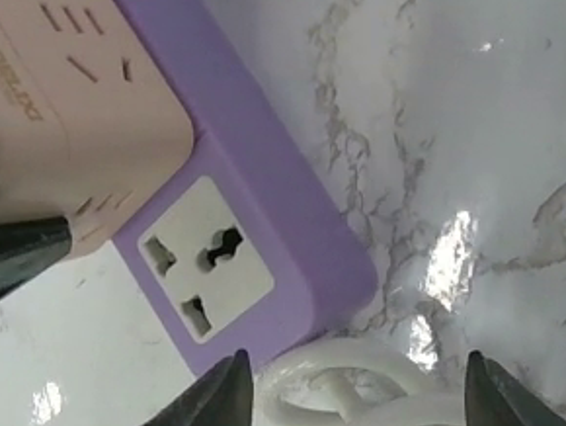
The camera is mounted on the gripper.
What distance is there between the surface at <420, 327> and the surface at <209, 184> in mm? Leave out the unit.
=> 67
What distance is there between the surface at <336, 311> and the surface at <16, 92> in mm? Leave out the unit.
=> 88
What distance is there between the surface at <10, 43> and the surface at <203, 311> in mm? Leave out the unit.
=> 83
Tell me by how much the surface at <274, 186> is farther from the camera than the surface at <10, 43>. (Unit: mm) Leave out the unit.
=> 30
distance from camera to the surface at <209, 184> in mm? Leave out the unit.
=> 196
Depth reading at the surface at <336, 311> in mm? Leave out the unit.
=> 193
